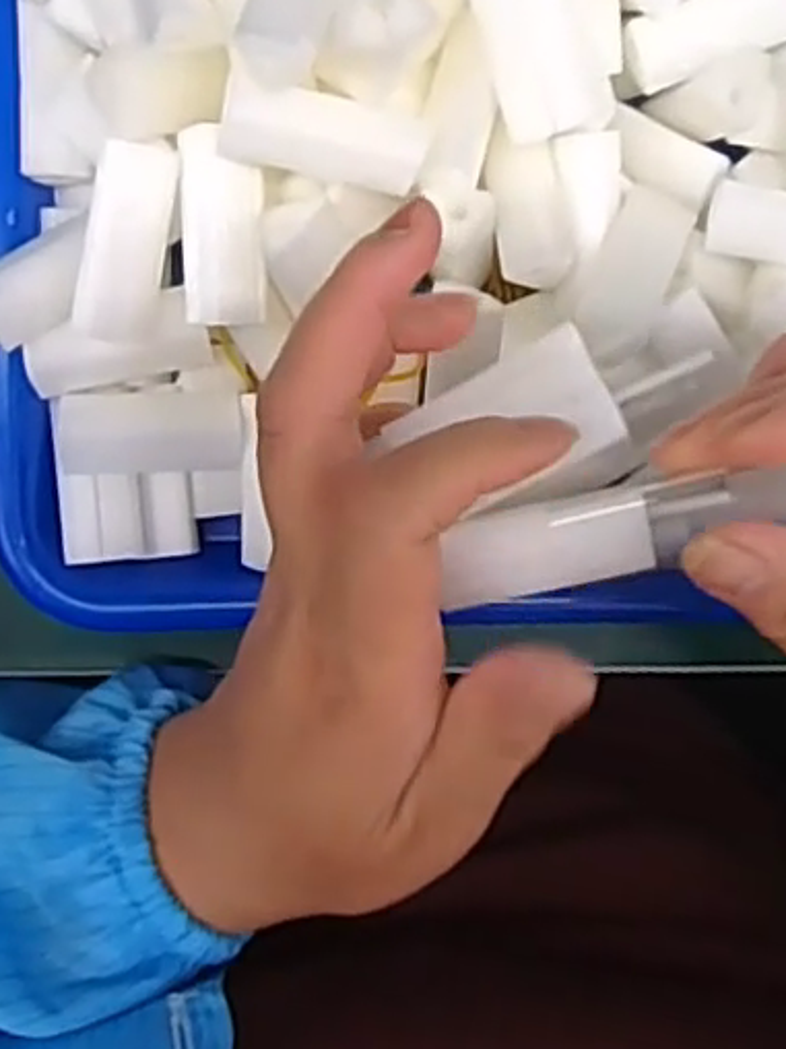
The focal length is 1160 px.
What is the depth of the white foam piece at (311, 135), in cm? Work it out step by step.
Edge pixels: (224, 112), (424, 160)
True size ≈ 4.7 cm
Size in pixels = √((424 - 224)² + (160 - 112)²) = 206 px
Distance = focal length × true size / size in pixels = 1160 × 4.7 / 206 = 26.5 cm
